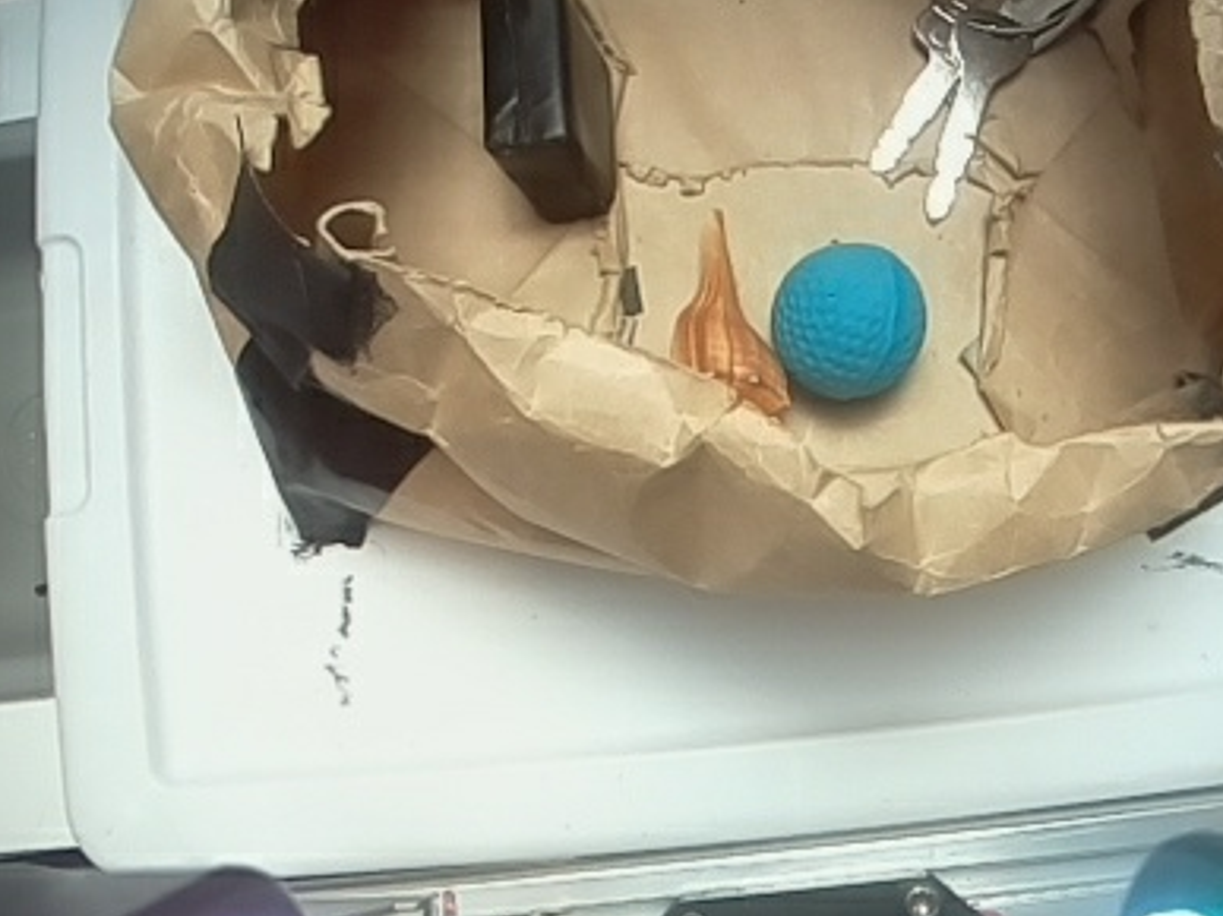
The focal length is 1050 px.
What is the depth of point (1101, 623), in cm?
29.1
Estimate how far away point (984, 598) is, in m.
0.291
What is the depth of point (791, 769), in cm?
28.7
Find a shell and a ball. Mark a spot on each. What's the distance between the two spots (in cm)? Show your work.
Shell: pixel (728, 323), depth ≈ 28.0 cm
Ball: pixel (848, 323), depth ≈ 26.9 cm
Gap across the image ≈ 3.1 cm
Depth gap = 28.0 − 26.9 = 1.1 cm
Distance = √(gap across the image² + depth gap²) = √(3.1² + 1.1²) = 3.3 cm
